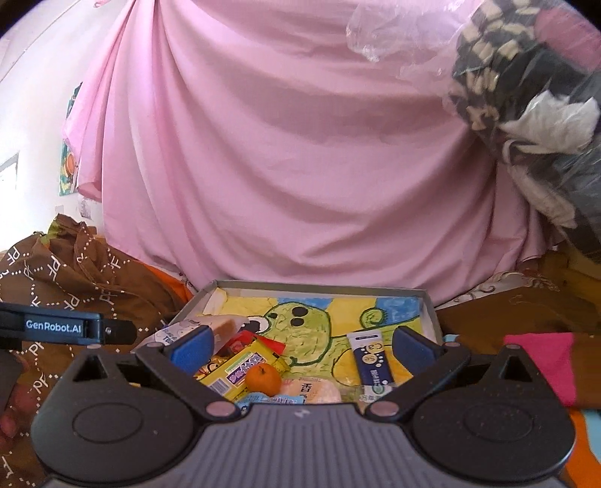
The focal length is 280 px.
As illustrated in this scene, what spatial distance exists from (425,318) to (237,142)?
1.339 ft

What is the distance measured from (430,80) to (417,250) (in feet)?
0.850

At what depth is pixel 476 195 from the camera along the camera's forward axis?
15.86 inches

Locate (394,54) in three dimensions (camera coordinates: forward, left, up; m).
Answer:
(0.319, -0.136, 0.310)

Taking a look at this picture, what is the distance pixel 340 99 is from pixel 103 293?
1.549 feet

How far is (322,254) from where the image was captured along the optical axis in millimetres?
430

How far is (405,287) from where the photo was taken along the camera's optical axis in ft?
1.324

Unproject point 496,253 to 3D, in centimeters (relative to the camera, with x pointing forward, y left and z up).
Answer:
(38.0, -31.6, 1.2)

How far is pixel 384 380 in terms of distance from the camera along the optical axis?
0.266 m

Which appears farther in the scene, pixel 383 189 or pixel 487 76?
pixel 383 189

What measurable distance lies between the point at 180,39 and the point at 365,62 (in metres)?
0.394

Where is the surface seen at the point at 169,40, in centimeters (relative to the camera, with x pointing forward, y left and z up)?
(41.6, 29.9, 48.9)

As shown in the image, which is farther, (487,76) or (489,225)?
(489,225)

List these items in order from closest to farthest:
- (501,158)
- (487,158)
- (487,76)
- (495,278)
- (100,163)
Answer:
(487,76)
(501,158)
(495,278)
(487,158)
(100,163)

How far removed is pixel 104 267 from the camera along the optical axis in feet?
1.199

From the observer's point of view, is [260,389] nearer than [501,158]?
Yes

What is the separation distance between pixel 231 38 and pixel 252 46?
0.052 meters

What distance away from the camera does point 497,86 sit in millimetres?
188

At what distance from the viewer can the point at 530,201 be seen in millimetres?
301

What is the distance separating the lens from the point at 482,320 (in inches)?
10.50

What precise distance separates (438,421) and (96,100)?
0.791 meters

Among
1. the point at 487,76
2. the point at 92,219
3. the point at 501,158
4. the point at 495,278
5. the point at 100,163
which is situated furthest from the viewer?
the point at 92,219

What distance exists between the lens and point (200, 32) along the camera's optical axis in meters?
0.396
